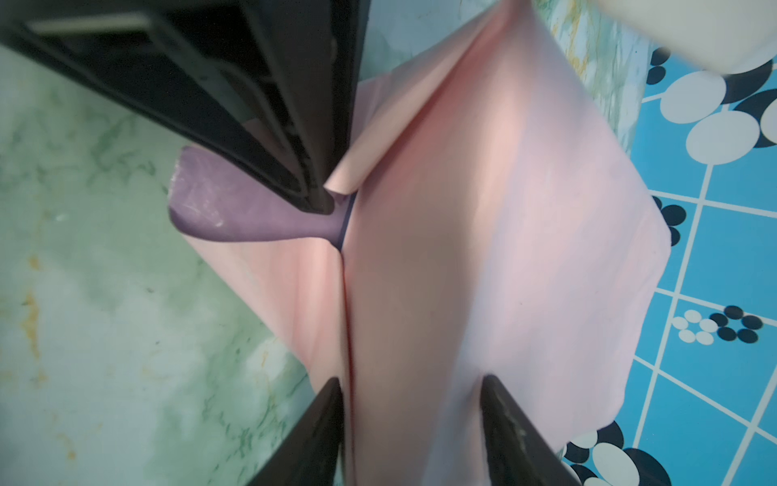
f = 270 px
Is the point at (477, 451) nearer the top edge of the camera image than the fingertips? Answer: No.
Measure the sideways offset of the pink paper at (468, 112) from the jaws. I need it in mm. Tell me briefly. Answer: From here, 16 millimetres right.
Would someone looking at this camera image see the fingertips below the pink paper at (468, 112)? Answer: Yes.
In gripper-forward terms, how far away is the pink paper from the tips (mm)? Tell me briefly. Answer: Approximately 14 millimetres.
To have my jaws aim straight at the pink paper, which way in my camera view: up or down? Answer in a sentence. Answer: Go up to aim at the pink paper.
